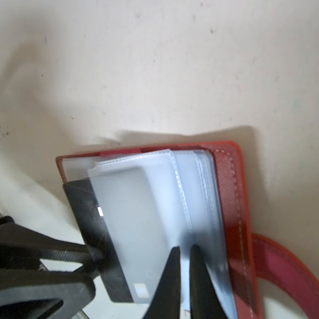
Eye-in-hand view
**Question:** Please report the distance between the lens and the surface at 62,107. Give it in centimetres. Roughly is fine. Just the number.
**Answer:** 13

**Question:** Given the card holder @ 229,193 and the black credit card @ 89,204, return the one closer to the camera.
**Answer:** card holder

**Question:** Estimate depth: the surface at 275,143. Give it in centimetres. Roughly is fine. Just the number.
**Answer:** 6

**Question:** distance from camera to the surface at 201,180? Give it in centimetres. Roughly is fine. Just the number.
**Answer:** 8

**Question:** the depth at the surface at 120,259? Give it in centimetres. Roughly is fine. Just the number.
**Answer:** 13

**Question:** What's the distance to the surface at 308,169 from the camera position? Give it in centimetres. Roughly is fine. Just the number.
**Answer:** 6

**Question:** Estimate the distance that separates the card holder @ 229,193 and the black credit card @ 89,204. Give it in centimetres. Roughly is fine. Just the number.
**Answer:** 9

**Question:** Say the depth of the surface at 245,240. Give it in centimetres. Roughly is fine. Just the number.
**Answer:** 8

